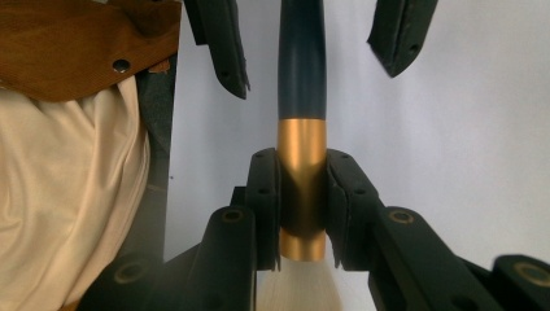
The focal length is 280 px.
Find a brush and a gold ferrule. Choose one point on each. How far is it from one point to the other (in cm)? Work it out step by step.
Brush: at (300, 152), depth ≈ 7.9 cm
Gold ferrule: at (302, 132), depth ≈ 7.9 cm
Difference in the image plane ≈ 0.5 cm
Depth difference = 7.9 − 7.9 = 0.0 cm
Total distance = √(difference in the image plane² + depth difference²) = √(0.5² + 0.0²) = 0.5 cm
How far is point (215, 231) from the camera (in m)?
0.06
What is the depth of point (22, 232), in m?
0.21
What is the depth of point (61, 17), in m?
0.28
